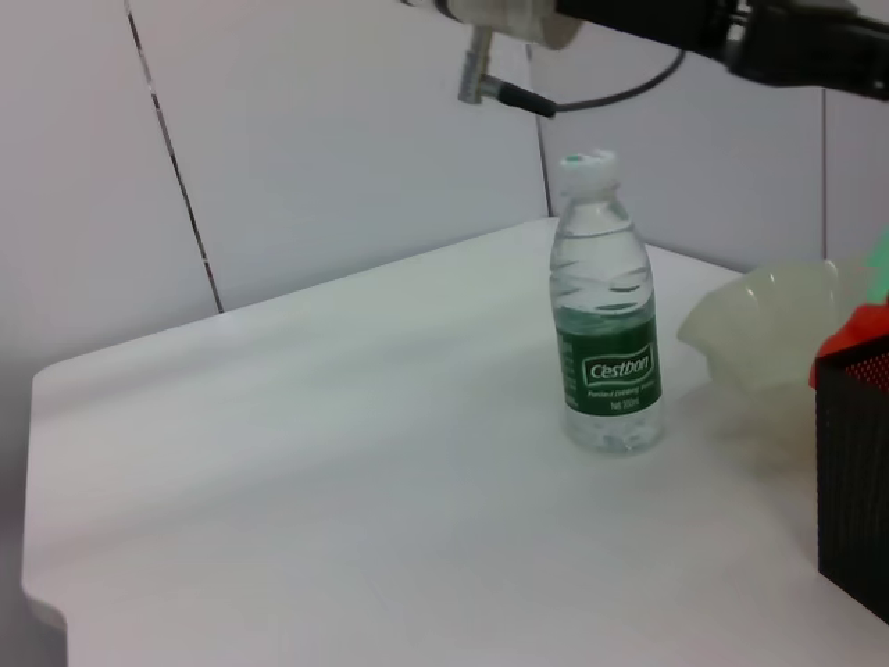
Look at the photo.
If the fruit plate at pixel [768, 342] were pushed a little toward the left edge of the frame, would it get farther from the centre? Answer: no
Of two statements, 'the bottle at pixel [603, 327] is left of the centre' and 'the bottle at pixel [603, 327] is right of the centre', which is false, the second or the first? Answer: the first
